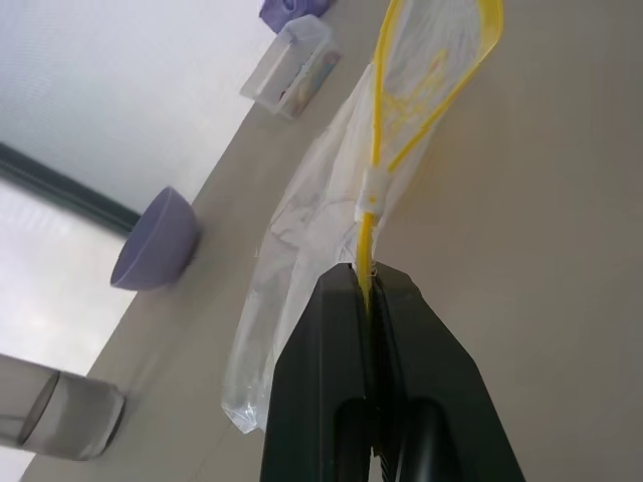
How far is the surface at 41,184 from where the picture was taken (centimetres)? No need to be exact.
65
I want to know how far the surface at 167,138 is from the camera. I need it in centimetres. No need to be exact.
75
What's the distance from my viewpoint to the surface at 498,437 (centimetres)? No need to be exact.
6
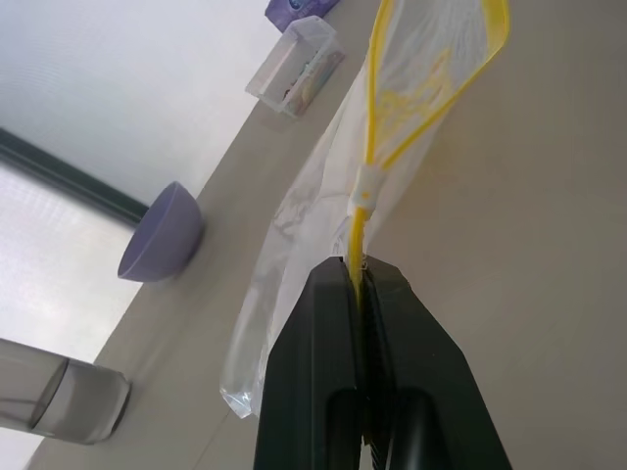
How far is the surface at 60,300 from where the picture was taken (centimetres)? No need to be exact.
74
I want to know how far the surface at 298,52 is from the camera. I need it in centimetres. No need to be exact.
46
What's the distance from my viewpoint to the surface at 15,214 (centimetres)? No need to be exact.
68
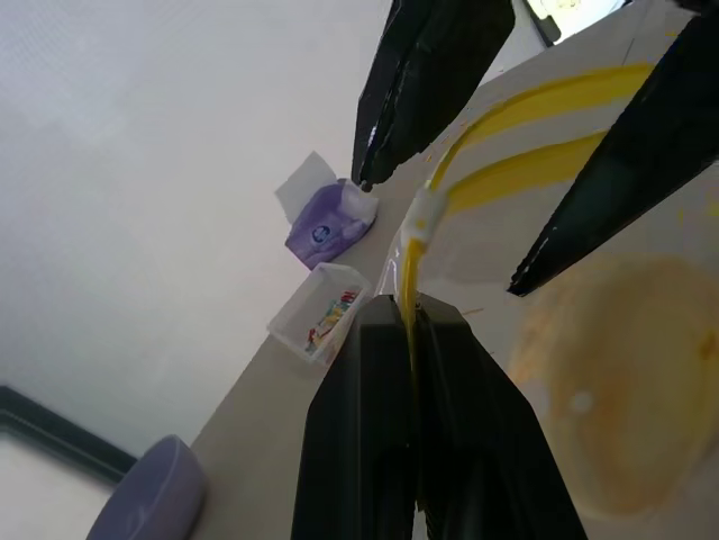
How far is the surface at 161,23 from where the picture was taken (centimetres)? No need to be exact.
68
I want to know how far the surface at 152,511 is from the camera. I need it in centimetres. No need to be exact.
39
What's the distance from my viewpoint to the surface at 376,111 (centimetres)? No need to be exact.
9
